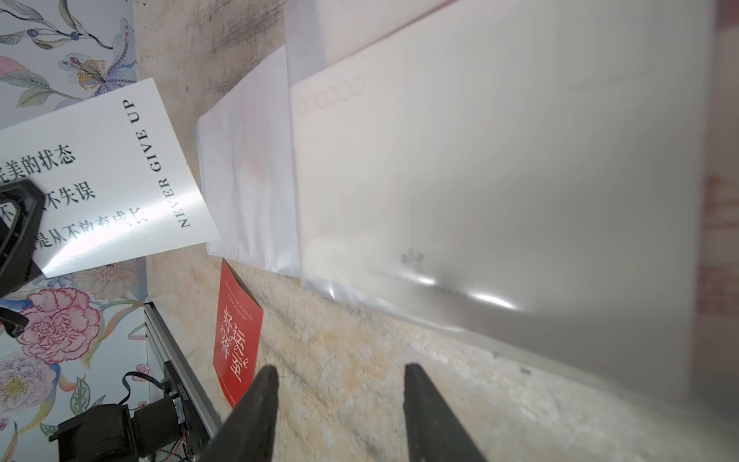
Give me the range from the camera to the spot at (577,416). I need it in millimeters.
The camera is 114 millimeters from the spot at (577,416).

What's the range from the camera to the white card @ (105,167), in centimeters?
The camera is 15 centimeters from the white card @ (105,167).

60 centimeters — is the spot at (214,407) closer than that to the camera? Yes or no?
Yes

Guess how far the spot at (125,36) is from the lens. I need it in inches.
About 21 inches from the camera.

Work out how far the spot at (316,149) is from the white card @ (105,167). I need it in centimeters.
Just about 12 centimeters.

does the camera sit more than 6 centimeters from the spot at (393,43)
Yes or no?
Yes

